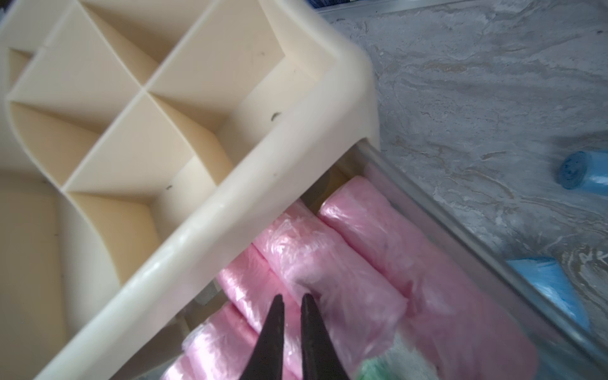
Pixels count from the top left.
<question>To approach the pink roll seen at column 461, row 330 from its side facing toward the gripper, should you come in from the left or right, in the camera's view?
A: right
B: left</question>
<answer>B</answer>
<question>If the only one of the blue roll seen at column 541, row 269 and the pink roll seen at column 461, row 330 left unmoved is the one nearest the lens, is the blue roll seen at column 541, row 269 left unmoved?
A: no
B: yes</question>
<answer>A</answer>
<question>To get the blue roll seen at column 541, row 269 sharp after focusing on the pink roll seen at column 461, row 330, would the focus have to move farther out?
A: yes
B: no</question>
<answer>A</answer>
